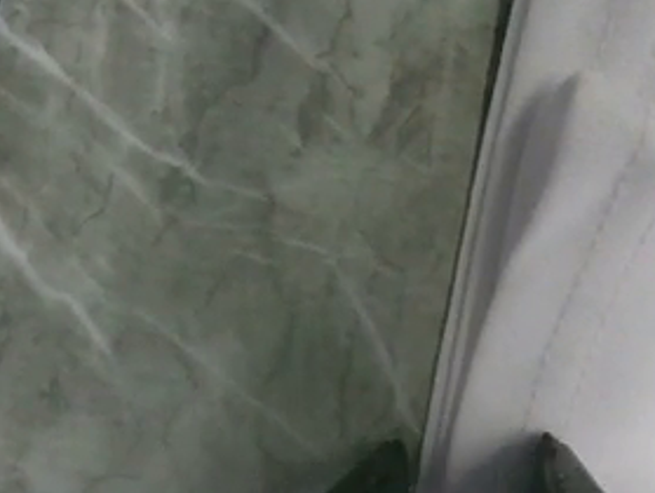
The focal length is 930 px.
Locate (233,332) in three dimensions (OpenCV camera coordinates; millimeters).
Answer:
(-14, 13, 145)

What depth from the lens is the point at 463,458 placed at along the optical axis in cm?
14.2

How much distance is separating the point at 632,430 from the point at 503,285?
0.032 metres

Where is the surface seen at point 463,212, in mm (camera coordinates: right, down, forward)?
(20, -5, 138)

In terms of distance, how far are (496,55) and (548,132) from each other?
1.4cm

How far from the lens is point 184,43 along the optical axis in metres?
0.135

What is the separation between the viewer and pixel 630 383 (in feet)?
0.446

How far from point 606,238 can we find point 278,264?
0.160 feet

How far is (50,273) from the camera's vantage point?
14.4 centimetres

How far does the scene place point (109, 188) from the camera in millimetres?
140

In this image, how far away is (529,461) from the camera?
142 mm

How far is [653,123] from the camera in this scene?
0.126 metres

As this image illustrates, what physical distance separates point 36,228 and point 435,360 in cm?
6.1

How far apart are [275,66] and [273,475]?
0.064 meters

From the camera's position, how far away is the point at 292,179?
138mm

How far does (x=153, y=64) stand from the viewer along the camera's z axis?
13.5 centimetres

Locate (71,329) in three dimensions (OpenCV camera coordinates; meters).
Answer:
(-0.037, 0.013, 0.146)
